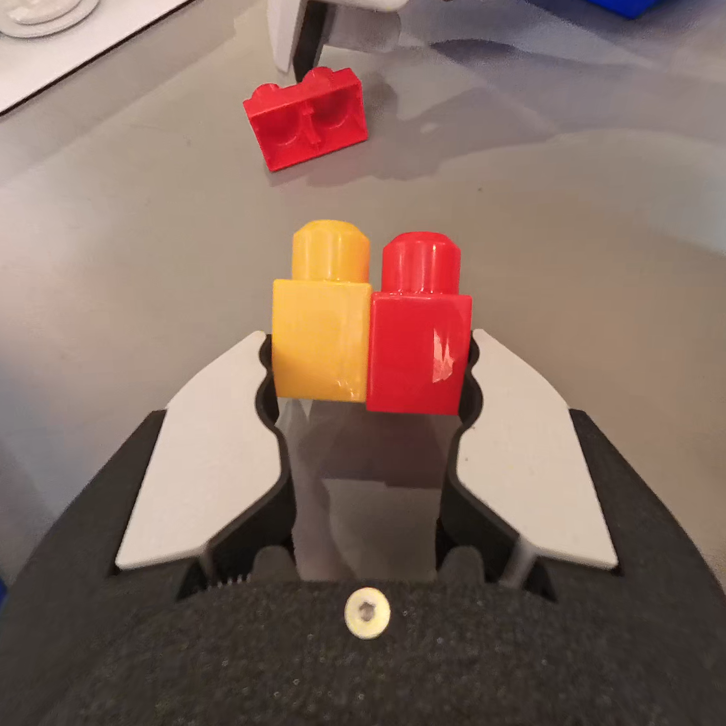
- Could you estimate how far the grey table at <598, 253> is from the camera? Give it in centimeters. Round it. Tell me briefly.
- 18 cm, roughly.
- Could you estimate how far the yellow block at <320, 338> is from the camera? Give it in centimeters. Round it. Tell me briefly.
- 12 cm, roughly.
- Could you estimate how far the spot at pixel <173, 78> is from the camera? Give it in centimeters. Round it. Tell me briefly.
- 26 cm, roughly.
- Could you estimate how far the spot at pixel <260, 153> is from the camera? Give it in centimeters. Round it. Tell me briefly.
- 23 cm, roughly.
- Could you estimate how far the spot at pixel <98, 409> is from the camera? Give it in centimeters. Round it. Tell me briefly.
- 18 cm, roughly.
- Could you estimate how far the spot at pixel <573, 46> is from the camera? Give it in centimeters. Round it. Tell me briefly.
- 24 cm, roughly.
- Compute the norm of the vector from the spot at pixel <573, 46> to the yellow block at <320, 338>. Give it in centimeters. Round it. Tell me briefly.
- Looks like 28 cm.
